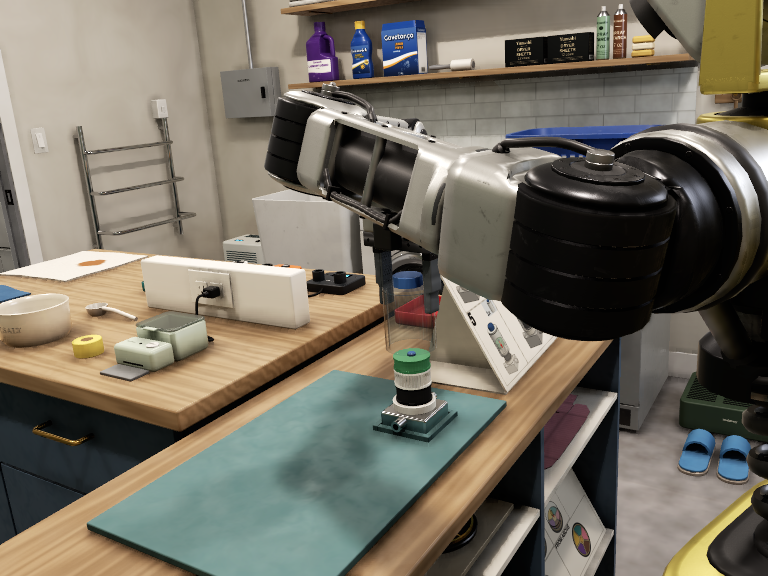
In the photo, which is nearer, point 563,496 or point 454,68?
point 563,496

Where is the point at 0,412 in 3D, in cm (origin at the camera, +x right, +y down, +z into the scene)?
(-74.7, 24.2, 138.5)

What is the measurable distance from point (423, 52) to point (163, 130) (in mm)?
1546

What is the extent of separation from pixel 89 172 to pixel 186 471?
2.984 meters

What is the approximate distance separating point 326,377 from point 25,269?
1244 mm

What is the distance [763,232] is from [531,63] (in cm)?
269.8

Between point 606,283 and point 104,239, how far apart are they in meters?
3.695

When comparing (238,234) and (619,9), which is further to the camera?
(238,234)

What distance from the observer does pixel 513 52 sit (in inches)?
117.42

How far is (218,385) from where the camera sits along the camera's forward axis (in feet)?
3.696

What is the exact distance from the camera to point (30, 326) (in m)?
1.355

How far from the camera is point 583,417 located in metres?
1.387

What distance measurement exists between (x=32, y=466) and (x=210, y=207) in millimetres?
3098

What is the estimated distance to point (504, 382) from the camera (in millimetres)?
1119

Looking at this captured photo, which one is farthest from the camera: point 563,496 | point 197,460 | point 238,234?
point 238,234

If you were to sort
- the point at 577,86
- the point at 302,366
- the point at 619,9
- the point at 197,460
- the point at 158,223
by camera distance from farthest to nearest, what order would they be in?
1. the point at 158,223
2. the point at 577,86
3. the point at 619,9
4. the point at 302,366
5. the point at 197,460

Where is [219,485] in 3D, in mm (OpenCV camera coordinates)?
(-206, 247, 889)

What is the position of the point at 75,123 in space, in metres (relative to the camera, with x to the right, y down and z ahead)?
(-1.525, -0.813, 3.515)

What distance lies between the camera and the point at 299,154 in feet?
1.974

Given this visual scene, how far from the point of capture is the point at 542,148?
107.64 inches

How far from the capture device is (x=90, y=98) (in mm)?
3573

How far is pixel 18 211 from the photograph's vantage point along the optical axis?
330.6cm

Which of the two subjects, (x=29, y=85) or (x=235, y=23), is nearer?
(x=29, y=85)
